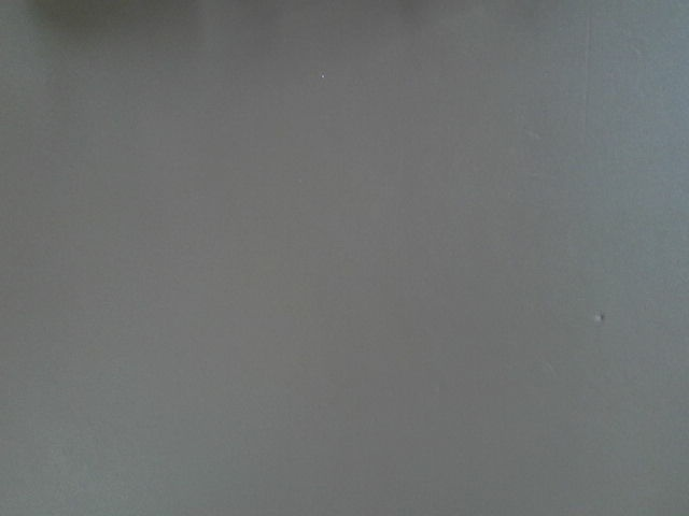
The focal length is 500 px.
The camera sees the spot at (383, 115) at a depth of 344 millimeters.
The Euclidean distance from the spot at (27, 399) to the spot at (112, 358) measures 69 millimeters.
As far as I can tell, the spot at (112, 358) is 355 millimeters from the camera.
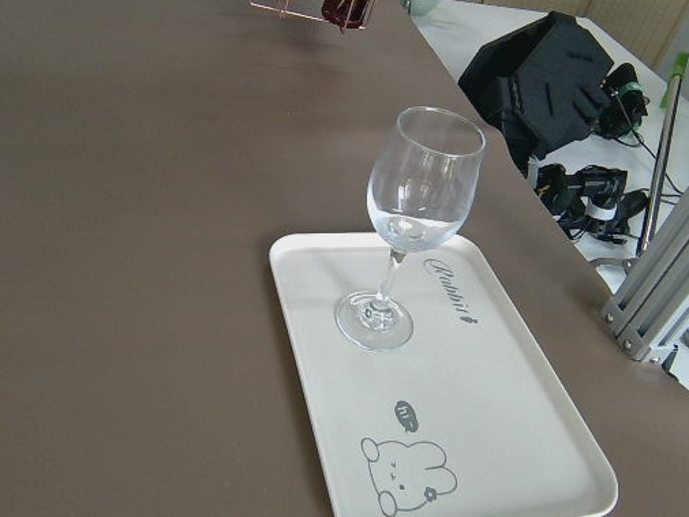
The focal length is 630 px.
The camera sees the spot at (352, 306) at a depth of 571 millimeters.
The Euclidean distance from the spot at (107, 370) to the spot at (523, 295) measures 394 millimeters.
As far as I can tell, the spot at (325, 330) is 546 millimeters from the camera.
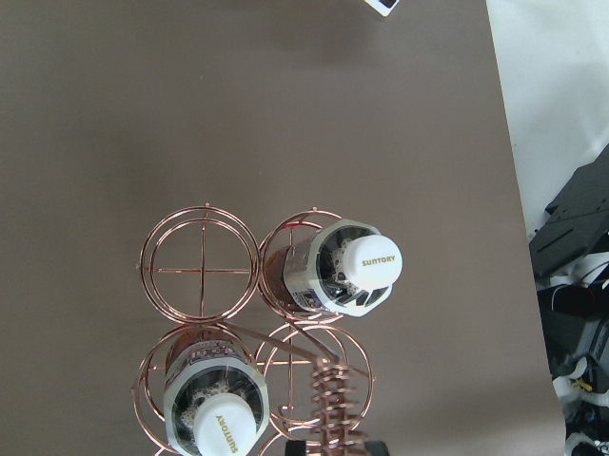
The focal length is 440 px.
The camera sees the spot at (294, 159) at a depth of 528 millimeters.
The Euclidean distance from the spot at (409, 337) to the spot at (420, 427) measures 102 millimeters.
As far as I can tell, the spot at (536, 318) is 555 millimeters from the camera.
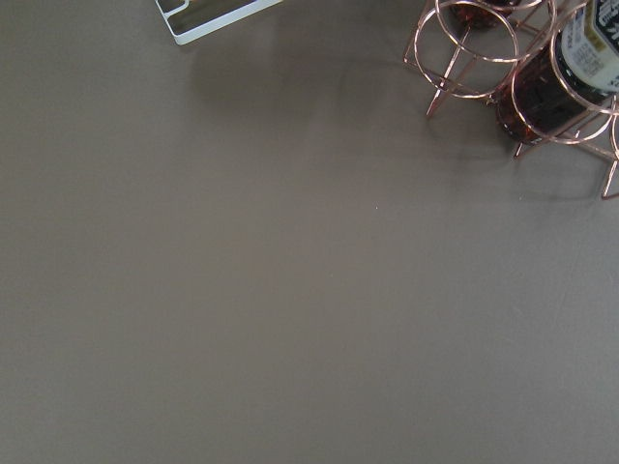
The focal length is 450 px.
The camera sees the spot at (423, 120) at a depth of 421 millimeters.
The Euclidean distance from the spot at (19, 92) to the spot at (455, 151) measures 404 millimeters.
As far as I can tell, the spot at (19, 92) is 410 millimeters from the camera.
